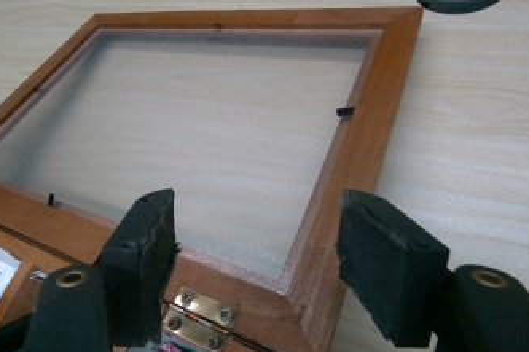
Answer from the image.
the hinge at x=198, y=322 - width:
1.5 centimetres
the hinge at x=198, y=322 depth:
11.7 centimetres
